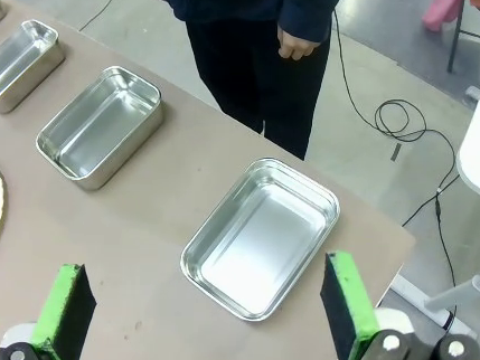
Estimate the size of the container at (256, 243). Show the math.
Real size: about 18.5 cm
Opposite edges: (214, 300), (306, 177)
Apparent size = sqrt((306 - 214)^2 + (300 - 177)^2) = 154 px
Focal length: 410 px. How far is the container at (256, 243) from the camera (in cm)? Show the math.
Distance = focal length * real size / apparent size = 410 * 18.5 / 154 = 49.3 cm
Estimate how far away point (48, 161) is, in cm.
56.4
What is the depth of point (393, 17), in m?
1.72
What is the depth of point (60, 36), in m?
0.75
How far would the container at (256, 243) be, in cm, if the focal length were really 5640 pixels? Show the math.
Distance = focal length * real size / apparent size = 5640 * 18.5 / 154 = 677.5 cm
